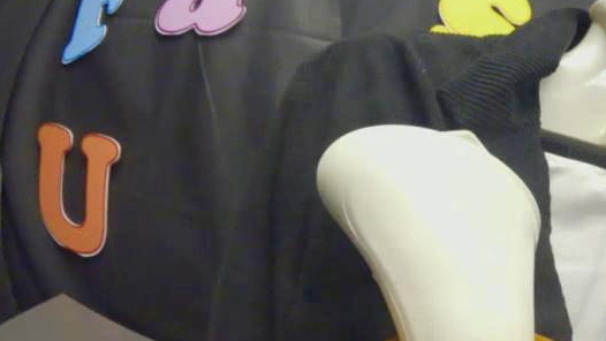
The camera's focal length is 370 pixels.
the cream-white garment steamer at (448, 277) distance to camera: 0.101 m
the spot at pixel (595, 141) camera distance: 0.167 m
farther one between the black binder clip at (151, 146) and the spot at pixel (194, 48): not in the image
